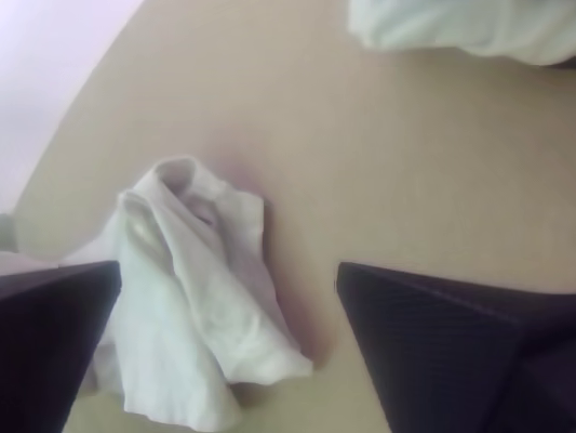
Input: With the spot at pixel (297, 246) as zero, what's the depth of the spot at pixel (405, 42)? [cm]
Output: -9.1
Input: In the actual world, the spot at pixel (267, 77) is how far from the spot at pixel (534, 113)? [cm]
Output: 18.8
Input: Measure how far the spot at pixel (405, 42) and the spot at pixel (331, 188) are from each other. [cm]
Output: 10.5
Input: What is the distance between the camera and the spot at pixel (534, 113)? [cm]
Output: 16.2
